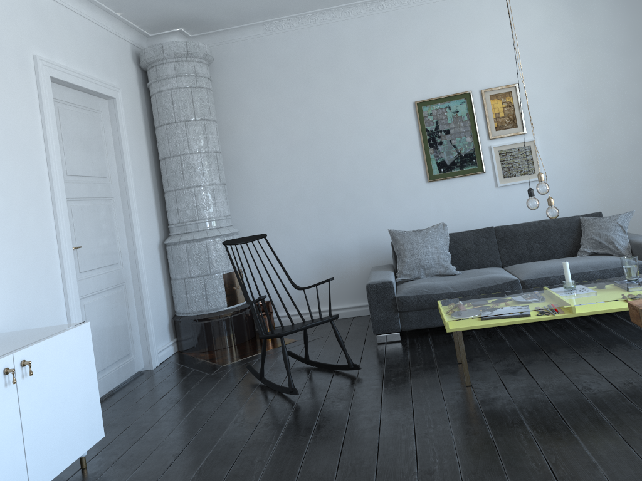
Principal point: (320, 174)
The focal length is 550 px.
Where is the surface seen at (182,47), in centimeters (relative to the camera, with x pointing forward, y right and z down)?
(520, -131, -120)

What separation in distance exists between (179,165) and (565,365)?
358cm

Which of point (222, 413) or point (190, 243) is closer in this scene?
point (222, 413)

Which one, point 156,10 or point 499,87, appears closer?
point 156,10

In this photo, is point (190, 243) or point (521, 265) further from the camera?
point (190, 243)

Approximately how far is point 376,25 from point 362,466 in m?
4.25

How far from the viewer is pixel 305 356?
4.04 m

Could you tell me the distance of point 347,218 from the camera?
5.57 metres

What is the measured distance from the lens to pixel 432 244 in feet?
15.8

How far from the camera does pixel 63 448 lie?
2600 millimetres

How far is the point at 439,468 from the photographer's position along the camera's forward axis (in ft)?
7.54

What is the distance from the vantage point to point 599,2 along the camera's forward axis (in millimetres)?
5306

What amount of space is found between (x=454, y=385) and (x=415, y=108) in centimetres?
299

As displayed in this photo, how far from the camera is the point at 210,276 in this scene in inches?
200

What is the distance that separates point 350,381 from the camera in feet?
11.7

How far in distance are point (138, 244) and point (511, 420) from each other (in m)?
3.33

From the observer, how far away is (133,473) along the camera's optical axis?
2.71m

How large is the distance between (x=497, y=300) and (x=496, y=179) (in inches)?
242

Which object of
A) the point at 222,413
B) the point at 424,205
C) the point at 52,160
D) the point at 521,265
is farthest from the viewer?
the point at 424,205

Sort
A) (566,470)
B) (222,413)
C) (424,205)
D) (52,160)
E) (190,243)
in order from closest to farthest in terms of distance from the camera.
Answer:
(566,470) < (222,413) < (52,160) < (190,243) < (424,205)

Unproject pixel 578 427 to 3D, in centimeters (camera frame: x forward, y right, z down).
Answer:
(247, 115, 113)

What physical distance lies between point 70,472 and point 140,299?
1.96 m

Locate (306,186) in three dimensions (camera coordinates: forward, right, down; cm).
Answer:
(564, -15, 12)
